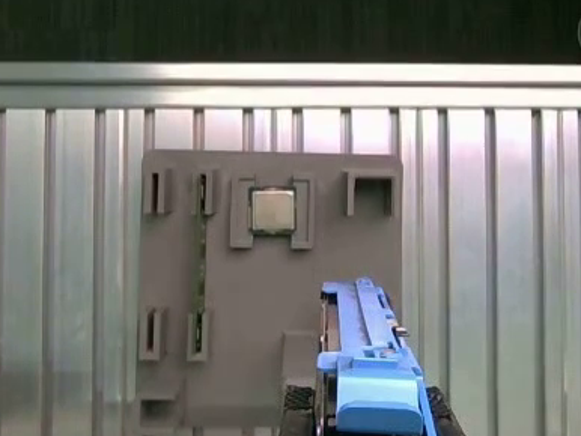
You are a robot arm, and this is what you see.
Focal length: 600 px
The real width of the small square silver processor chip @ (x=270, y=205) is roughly 35 mm.
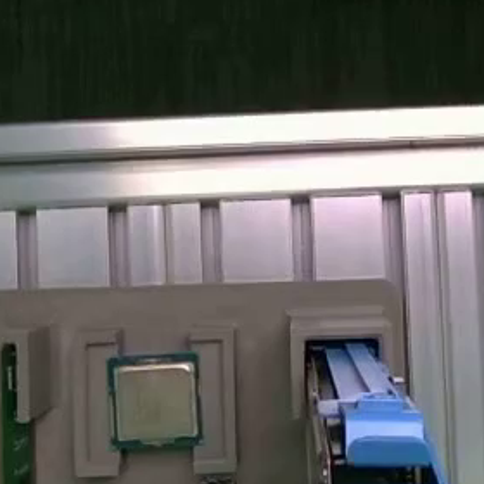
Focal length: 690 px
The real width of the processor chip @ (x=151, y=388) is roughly 34 mm.
